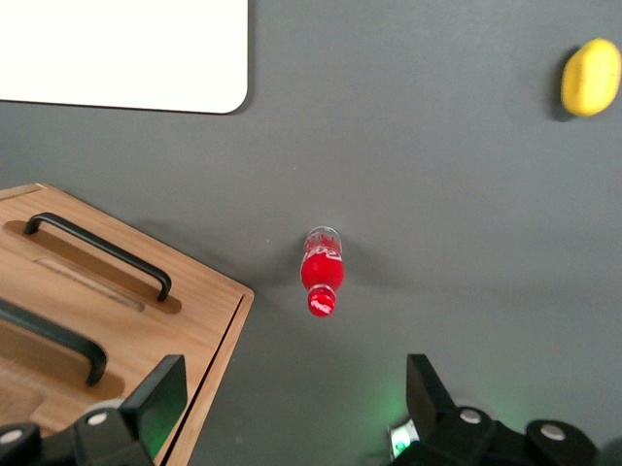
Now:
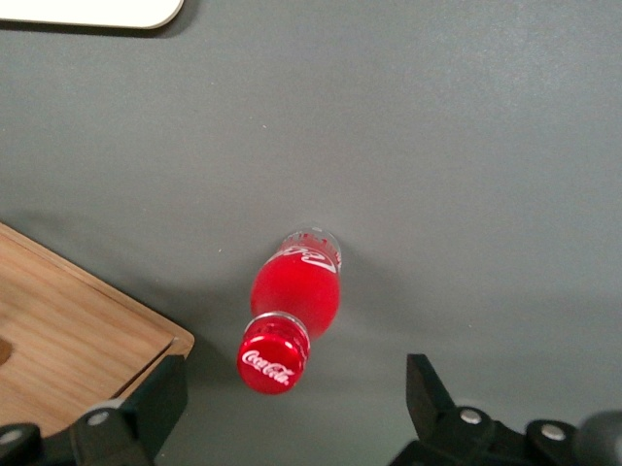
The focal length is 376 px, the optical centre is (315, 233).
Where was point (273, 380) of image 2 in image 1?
[323, 311]
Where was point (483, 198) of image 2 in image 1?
[424, 209]
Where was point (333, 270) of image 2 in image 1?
[340, 258]
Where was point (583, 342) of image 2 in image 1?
[480, 289]
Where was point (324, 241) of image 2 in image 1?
[332, 238]
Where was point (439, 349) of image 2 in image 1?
[398, 294]
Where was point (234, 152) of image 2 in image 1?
[276, 183]
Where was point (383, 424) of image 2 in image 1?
[365, 338]
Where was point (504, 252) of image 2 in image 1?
[436, 239]
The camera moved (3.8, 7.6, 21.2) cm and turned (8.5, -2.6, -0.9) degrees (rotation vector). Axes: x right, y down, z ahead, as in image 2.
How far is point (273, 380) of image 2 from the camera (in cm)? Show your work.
Same point in image 1: (323, 311)
Lens distortion: small
With the camera's turn undone = (323, 311) rotated by (-8.5, 2.6, 0.9) degrees = (339, 372)
Parallax in x = 339 - 273 = 66 px
Pixels from centre = 339 - 315 = 24 px
Depth = (focal length * move right - pixels from centre * move ahead) / parallax = (376 * 3.8 - 24 * 21.2) / 66 = (1428.8 - 508.8) / 66 = 920 / 66 = 13.9 cm
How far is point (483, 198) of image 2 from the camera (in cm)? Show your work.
Same point in image 1: (424, 209)
Lens distortion: small
With the camera's turn undone = (424, 209) rotated by (-8.5, 2.6, 0.9) degrees = (443, 267)
Parallax in y = 267 - 198 = 69 px
Pixels from centre = 267 - 233 = 34 px
Depth = (focal length * move down - pixels from centre * move ahead) / parallax = (376 * 7.6 - 34 * 21.2) / 69 = (2857.6 - 720.8) / 69 = 2136.8 / 69 = 31.0 cm
